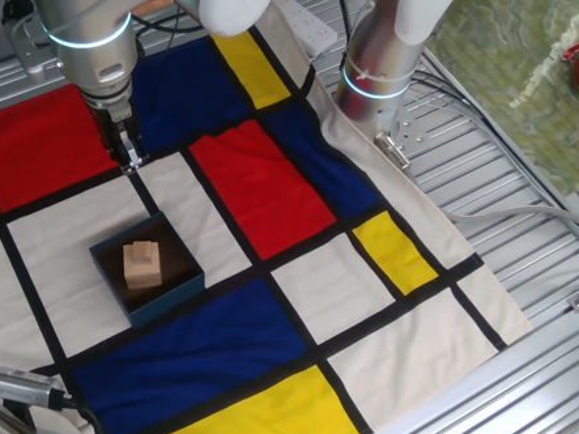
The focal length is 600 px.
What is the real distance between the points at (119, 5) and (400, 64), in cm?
54.8
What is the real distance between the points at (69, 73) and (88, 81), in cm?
2.3
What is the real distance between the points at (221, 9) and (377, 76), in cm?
51.6
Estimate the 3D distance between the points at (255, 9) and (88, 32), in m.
0.181
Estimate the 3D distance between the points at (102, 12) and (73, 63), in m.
0.084
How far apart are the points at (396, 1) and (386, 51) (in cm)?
10.5
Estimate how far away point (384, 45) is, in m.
0.981
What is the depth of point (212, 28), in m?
0.624
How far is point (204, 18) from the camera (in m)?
0.617
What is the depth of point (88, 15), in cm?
62.9
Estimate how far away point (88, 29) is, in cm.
64.5
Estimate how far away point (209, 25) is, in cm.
62.1
